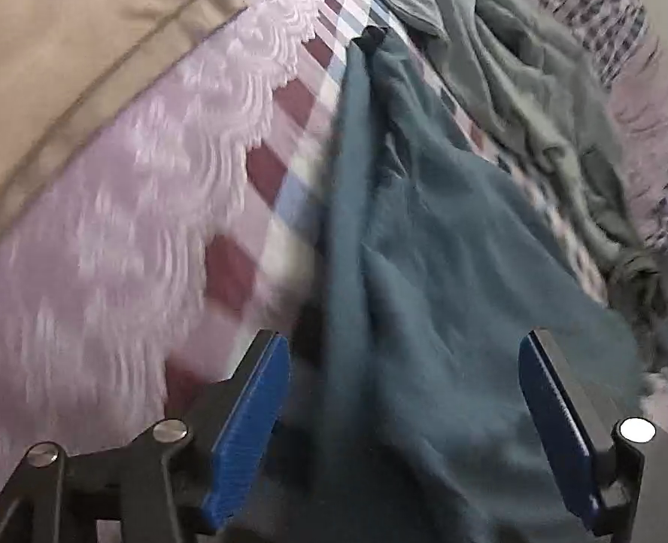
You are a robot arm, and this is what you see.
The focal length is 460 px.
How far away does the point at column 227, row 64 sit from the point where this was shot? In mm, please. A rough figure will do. approx. 172 mm
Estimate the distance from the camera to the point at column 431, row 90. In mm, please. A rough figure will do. approx. 270 mm
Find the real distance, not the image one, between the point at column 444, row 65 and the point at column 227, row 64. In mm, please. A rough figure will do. approx. 294 mm
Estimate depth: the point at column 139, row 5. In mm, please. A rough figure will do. approx. 134 mm
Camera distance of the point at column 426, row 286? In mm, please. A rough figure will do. approx. 209 mm
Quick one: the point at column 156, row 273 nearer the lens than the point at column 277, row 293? yes
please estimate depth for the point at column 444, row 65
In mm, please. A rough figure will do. approx. 400 mm
